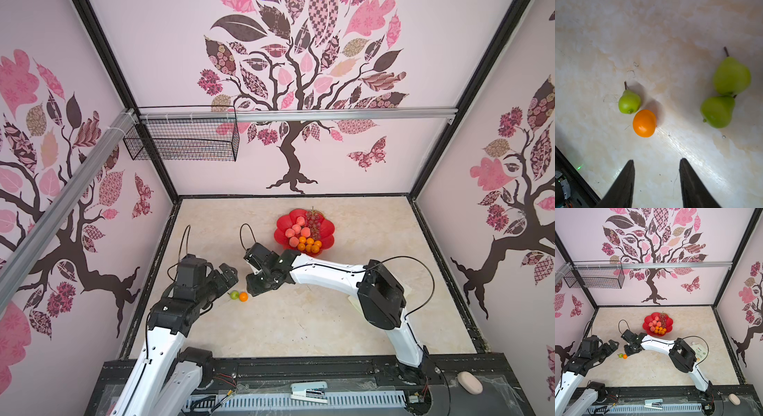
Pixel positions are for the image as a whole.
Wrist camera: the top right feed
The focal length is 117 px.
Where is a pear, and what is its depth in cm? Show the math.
Location: (629, 102)
Edge pixels: (621, 96), (641, 102)
Size in pixels = √((641 − 621)² + (102 − 96)²) = 21 px
Actual size ≈ 2.7 cm
Distance from the camera = focal length × actual size / size in pixels = 117 × 2.7 / 21 = 15.0 cm
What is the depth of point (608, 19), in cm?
17.9
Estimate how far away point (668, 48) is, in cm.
14.9
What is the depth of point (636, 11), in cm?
16.0
